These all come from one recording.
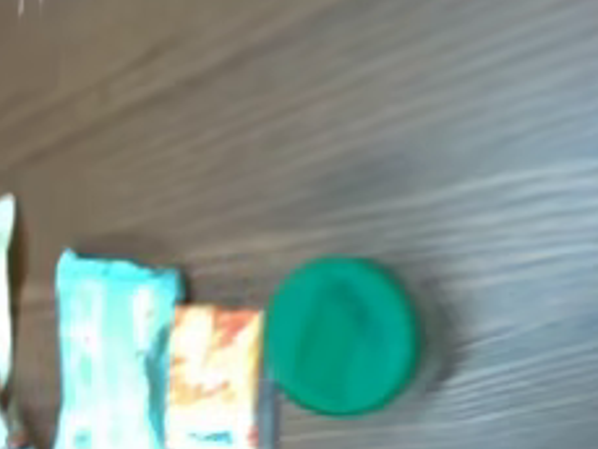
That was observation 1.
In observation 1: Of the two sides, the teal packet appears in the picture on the left.
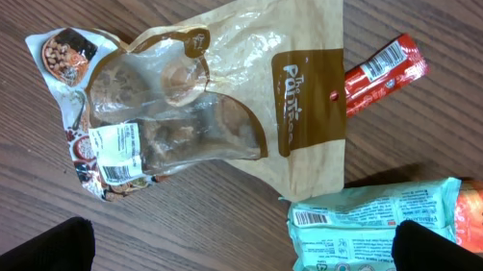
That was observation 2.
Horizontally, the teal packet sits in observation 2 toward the right.
